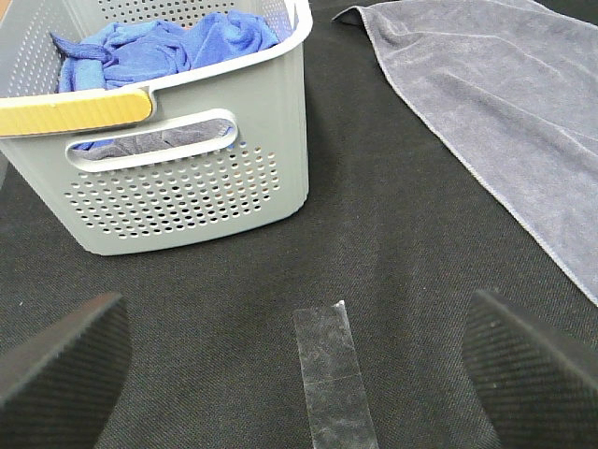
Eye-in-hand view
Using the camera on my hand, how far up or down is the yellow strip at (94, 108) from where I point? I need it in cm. up: 2.5 centimeters
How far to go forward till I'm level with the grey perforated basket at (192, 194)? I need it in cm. ~26.4 centimeters
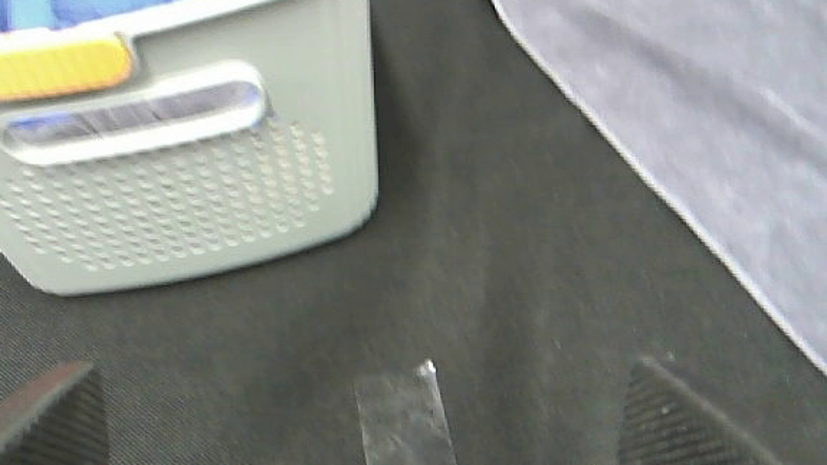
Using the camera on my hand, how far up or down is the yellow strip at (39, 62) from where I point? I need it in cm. up: 3.2 centimeters
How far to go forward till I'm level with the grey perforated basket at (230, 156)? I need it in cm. ~25.0 centimeters
